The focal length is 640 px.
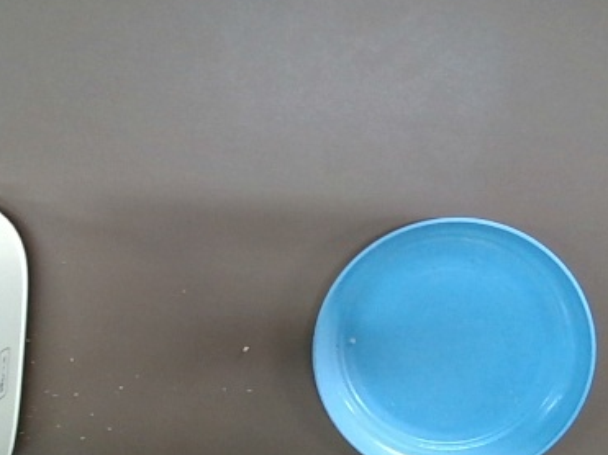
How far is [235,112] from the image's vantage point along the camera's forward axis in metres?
0.453

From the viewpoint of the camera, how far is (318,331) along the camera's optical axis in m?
0.452

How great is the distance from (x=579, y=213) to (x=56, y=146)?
14.95 inches

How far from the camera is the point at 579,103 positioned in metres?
0.441

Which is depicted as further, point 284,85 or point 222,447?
point 222,447

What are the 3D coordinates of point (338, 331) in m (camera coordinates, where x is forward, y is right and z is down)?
(0.464, 0.025, 0.076)

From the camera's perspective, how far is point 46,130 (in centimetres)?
46.1

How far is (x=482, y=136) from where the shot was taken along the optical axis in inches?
17.62

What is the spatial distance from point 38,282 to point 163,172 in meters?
0.128

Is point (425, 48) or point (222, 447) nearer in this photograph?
point (425, 48)

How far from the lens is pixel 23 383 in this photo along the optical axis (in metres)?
0.491

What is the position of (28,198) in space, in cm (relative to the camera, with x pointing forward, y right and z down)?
(46.9, -20.3, -2.1)

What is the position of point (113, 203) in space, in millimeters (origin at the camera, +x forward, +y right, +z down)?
(467, -139, -17)

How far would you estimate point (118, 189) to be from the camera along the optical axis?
465 millimetres

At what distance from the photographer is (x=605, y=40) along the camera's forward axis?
17.09 inches

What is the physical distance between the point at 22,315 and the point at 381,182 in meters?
0.278

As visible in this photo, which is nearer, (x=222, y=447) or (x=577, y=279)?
(x=577, y=279)

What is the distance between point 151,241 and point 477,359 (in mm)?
256

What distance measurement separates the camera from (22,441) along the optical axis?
0.498 meters

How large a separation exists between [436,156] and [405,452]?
221mm

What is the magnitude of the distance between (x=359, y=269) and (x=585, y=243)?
0.541ft
